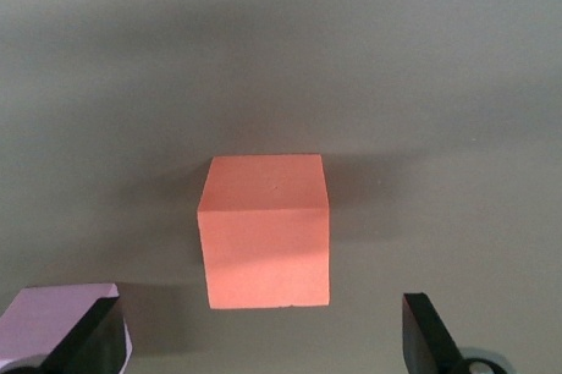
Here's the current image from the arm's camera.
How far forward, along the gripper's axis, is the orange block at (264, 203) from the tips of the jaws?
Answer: Around 6.5 centimetres to go.
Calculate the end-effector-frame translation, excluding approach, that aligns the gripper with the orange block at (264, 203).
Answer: About 0.4 centimetres left and 1.7 centimetres up.
